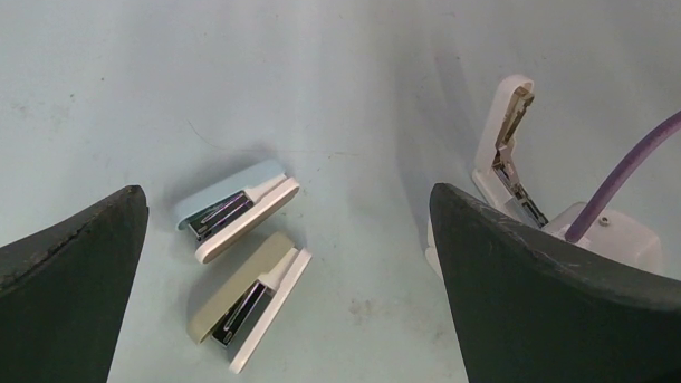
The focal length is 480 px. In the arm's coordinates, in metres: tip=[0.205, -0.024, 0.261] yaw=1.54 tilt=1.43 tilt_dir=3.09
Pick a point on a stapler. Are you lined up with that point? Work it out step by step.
Stapler: pixel (221, 212)
Spot straight below the gripper: (239, 326)
Gap right in the picture ≈ -0.020 m
Gap up in the picture ≈ 0.085 m
Picture right, in the arm's axes = (cos(yaw), sin(yaw)) = (cos(1.54), sin(1.54)) = (0.031, 1.000)
Picture up, in the arm's axes = (-sin(yaw), cos(yaw)) = (-1.000, 0.031)
Move = gap right × picture right + gap up × picture up = -0.020 × (0.031, 1.000) + 0.085 × (-1.000, 0.031) = (-0.086, -0.017) m
Target = tip + move = (0.205, -0.024) + (-0.086, -0.017) = (0.119, -0.041) m
Length of the move = √((-0.086)² + (-0.017)²) = 0.088 m
Lined up (within 0.02 m)? 0.088 ≥ 0.02, so no
